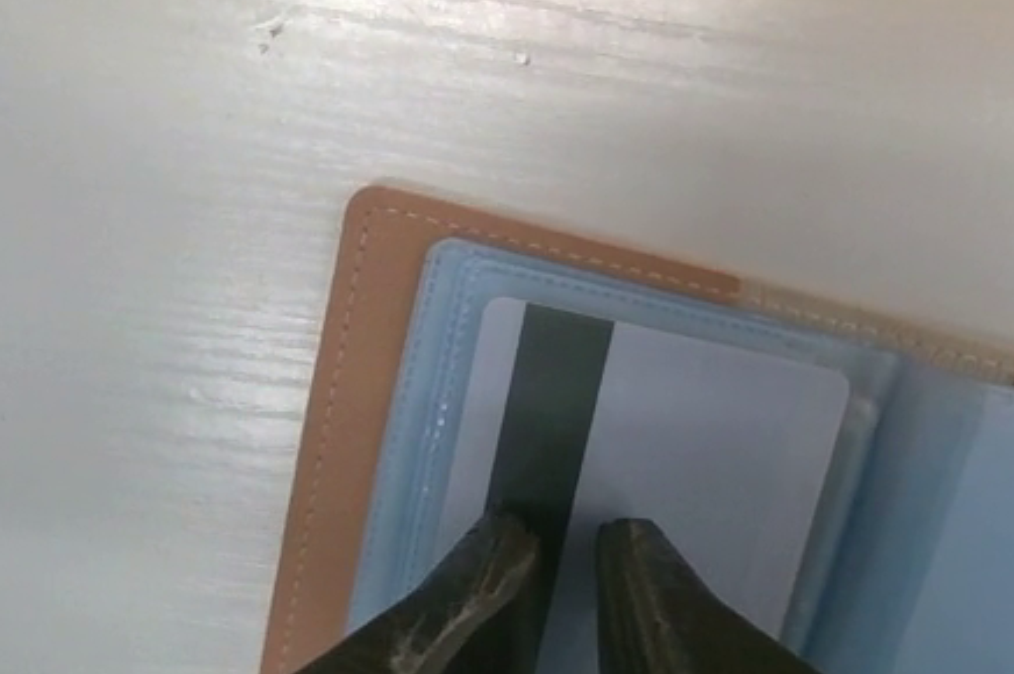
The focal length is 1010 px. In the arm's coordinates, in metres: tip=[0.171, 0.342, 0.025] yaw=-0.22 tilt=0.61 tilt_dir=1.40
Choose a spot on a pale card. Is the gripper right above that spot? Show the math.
Pale card: pixel (698, 459)
Going straight down, the gripper lands at: (569, 519)
Error right in the image ≈ 0.020 m
Error up in the image ≈ 0.010 m
Image right, in the arm's axes = (cos(yaw), sin(yaw)) = (cos(-0.22), sin(-0.22)) = (0.976, -0.218)
Image up, in the arm's axes = (-sin(yaw), cos(yaw)) = (0.218, 0.976)
Move = error right × image right + error up × image up = 0.020 × (0.976, -0.218) + 0.010 × (0.218, 0.976) = (0.022, 0.005) m
Goal = tip + move = (0.171, 0.342) + (0.022, 0.005) = (0.193, 0.347) m
Distance to move = √(0.022² + 0.005²) = 0.023 m
Lined up (within 0.02 m)? 0.023 ≥ 0.02, so no
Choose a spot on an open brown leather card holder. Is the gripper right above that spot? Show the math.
Open brown leather card holder: pixel (331, 410)
Going straight down, the gripper lands at: (569, 519)
Error right in the image ≈ -0.036 m
Error up in the image ≈ 0.016 m
Image right, in the arm's axes = (cos(yaw), sin(yaw)) = (cos(-0.22), sin(-0.22)) = (0.976, -0.218)
Image up, in the arm's axes = (-sin(yaw), cos(yaw)) = (0.218, 0.976)
Move = error right × image right + error up × image up = -0.036 × (0.976, -0.218) + 0.016 × (0.218, 0.976) = (-0.032, 0.023) m
Goal = tip + move = (0.171, 0.342) + (-0.032, 0.023) = (0.139, 0.365) m
Distance to move = √((-0.032)² + 0.023²) = 0.039 m
Lined up (within 0.02 m)? 0.039 ≥ 0.02, so no
